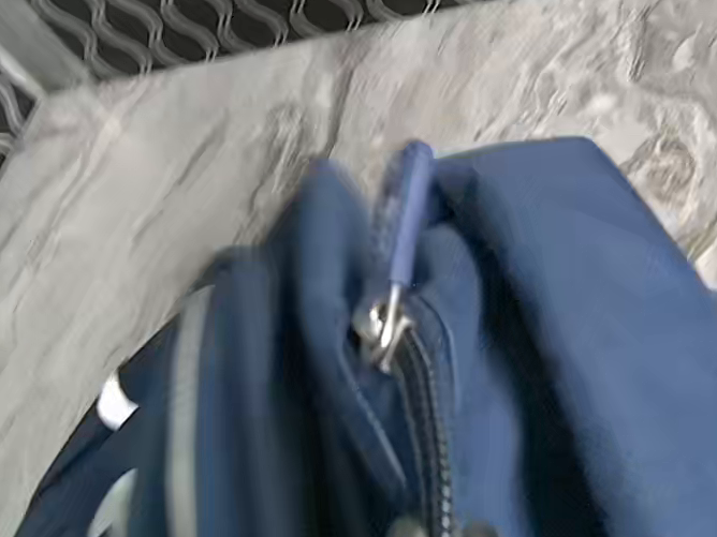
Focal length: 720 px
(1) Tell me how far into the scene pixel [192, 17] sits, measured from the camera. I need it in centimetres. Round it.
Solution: around 73 centimetres
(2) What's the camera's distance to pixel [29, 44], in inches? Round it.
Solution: around 30 inches
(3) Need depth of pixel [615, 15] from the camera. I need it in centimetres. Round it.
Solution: around 51 centimetres
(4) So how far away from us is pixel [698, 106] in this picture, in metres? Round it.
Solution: around 0.45 metres
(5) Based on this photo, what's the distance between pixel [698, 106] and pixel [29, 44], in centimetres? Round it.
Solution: around 64 centimetres
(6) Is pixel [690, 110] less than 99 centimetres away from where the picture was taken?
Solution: yes
